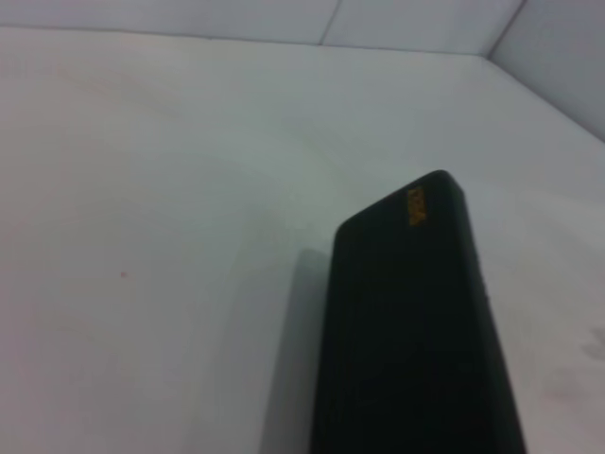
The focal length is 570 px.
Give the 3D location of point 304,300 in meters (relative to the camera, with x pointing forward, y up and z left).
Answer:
(0.281, -0.034, -0.004)

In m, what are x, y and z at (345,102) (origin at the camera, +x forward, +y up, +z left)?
(0.482, 0.107, -0.041)

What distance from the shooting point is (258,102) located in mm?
413

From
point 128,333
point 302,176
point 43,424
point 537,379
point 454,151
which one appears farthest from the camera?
point 454,151

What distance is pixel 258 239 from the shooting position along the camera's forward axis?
0.299 meters

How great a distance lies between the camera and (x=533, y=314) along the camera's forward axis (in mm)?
363

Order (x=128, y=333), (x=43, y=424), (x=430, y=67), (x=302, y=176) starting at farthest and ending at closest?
(x=430, y=67) → (x=302, y=176) → (x=128, y=333) → (x=43, y=424)

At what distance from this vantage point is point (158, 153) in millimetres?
317

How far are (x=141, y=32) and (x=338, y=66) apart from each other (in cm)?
19.7

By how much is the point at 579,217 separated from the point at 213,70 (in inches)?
13.71

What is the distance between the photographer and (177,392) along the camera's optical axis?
0.214 m

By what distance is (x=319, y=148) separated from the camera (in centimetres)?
40.3

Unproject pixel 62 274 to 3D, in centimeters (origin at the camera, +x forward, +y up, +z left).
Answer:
(23.2, -1.8, 9.3)

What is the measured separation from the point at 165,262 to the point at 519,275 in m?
0.250

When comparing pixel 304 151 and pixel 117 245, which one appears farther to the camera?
pixel 304 151

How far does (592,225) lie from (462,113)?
167mm

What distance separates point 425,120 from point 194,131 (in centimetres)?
26.6

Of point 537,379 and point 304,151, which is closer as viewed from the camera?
point 537,379

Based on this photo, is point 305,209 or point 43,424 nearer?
point 43,424

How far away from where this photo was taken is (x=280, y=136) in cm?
39.1

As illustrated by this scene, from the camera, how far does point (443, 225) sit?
0.775 ft

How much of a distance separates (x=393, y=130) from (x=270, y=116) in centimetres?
12.8

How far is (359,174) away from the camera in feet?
1.316
